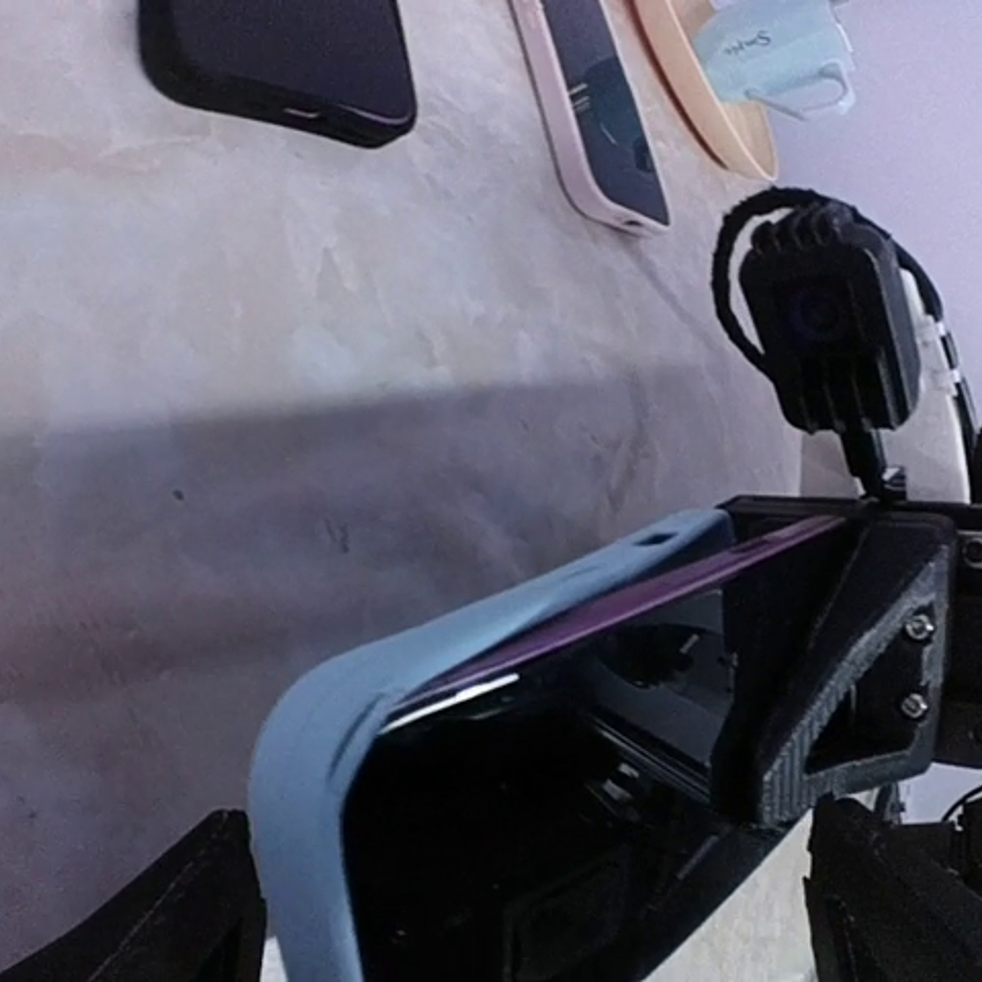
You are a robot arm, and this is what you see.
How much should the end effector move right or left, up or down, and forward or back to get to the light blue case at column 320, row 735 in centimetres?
left 2.0, up 3.9, back 1.6
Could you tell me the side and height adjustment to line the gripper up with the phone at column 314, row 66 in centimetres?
left 4.9, up 11.2
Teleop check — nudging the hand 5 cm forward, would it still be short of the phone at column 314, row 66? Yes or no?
yes
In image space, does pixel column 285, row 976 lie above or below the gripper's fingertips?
below
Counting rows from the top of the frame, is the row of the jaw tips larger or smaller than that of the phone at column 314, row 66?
larger
